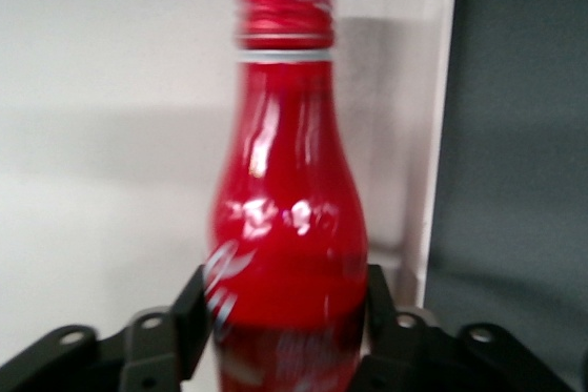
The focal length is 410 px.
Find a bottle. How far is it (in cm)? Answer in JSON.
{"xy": [285, 269], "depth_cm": 10.6}
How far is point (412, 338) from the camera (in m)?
0.097
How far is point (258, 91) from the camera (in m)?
0.108
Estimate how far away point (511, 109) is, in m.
0.153
